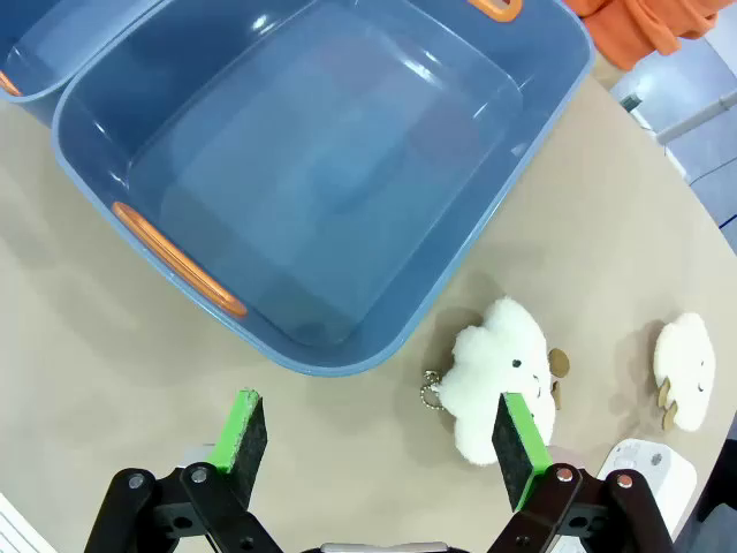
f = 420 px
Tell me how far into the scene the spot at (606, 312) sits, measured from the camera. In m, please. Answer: Around 0.286 m.
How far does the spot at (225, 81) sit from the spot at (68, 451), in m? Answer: It comes to 0.272 m.
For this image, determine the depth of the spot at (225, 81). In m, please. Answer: 0.251 m.
